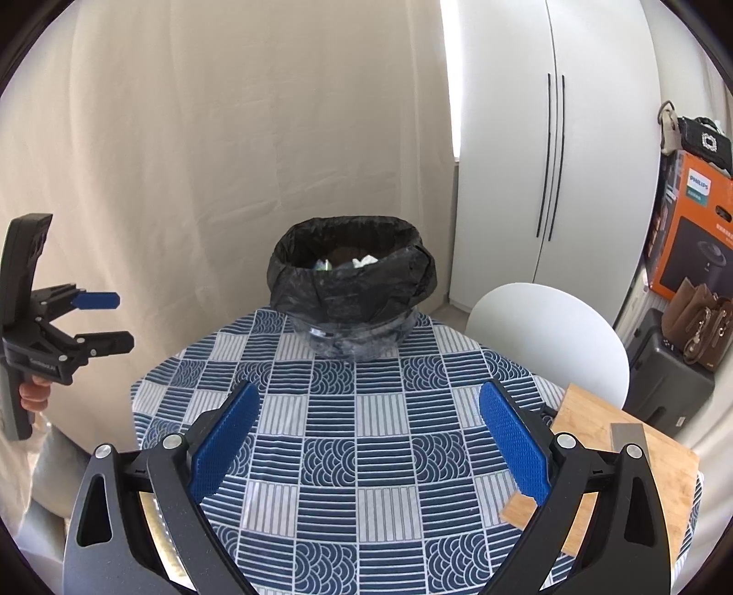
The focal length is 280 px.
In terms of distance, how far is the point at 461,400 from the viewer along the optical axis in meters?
0.388

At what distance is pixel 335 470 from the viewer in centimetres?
31.5

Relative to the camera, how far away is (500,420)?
90 millimetres

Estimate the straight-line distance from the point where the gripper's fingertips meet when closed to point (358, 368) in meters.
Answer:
0.337

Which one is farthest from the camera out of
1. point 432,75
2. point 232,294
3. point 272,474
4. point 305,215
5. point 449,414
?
point 432,75

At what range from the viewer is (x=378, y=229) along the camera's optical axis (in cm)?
52.9

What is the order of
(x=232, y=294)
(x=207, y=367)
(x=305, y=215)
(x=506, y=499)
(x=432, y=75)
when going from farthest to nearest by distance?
1. (x=432, y=75)
2. (x=305, y=215)
3. (x=232, y=294)
4. (x=207, y=367)
5. (x=506, y=499)

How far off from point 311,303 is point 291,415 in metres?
0.171

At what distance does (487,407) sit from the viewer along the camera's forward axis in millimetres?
104

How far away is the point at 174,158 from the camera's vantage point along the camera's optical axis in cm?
48.5

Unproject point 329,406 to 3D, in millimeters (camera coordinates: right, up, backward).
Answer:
(-54, -153, -401)

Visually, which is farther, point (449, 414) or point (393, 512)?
point (449, 414)

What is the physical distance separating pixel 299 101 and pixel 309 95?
40 millimetres

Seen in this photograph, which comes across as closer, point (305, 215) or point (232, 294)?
point (232, 294)

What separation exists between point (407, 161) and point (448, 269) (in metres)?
0.785

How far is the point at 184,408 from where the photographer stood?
1.287 feet

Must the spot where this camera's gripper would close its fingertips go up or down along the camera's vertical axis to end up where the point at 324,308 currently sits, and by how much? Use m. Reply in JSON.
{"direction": "up", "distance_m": 0.031}

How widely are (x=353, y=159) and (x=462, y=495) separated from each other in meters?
0.932

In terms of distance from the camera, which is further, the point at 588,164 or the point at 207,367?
the point at 588,164

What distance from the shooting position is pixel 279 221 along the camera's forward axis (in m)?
0.766

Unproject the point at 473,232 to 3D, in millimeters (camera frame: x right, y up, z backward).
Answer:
(575, 382, -1399)

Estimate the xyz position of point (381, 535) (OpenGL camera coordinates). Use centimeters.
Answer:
(1.9, -26.2, -24.0)

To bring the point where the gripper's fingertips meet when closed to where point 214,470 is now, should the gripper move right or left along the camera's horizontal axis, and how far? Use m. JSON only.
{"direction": "left", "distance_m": 0.049}

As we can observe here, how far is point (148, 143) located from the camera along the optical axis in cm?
42.0

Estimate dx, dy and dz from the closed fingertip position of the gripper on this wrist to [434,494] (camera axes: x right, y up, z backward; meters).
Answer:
(0.082, -0.194, -0.147)

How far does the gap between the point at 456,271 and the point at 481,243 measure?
26.4cm

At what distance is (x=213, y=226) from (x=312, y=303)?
0.456 metres
